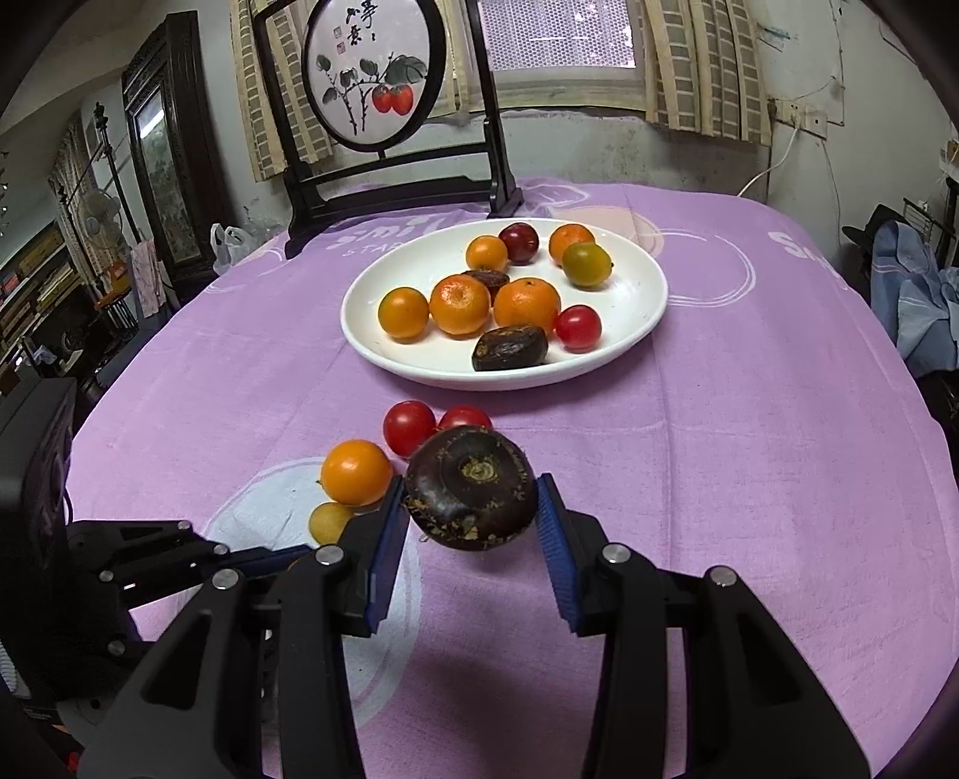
Prompt: Does the red cherry tomato seen at (x=577, y=325) fail to be farther from the camera than the dark brown fruit seen at (x=471, y=482)?
Response: no

Prompt: Turning the photo upside down by flipping it top to bottom, on which side would the white plate seen at (x=630, y=301) appear, left or right?
Response: right

Prompt: Would the lens need a shorter focus distance for the orange fruit seen at (x=461, y=298) than for the dark brown fruit seen at (x=471, y=482)?
Response: no

